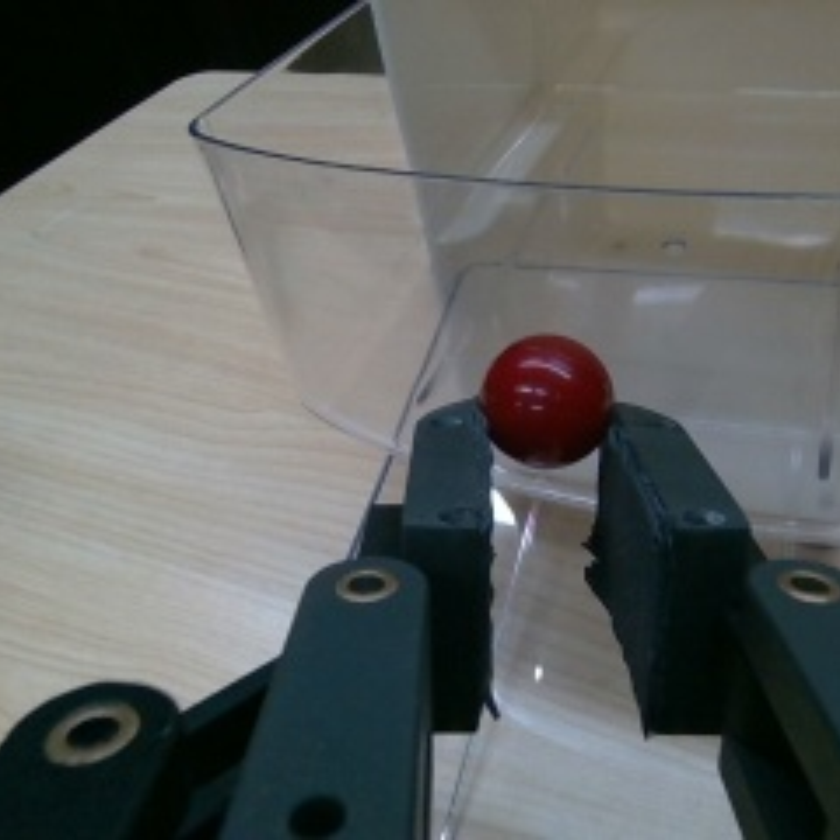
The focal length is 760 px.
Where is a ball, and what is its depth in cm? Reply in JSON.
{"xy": [547, 400], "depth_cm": 10.3}
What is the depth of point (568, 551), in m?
0.248
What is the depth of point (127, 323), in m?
0.377
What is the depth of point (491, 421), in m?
0.110
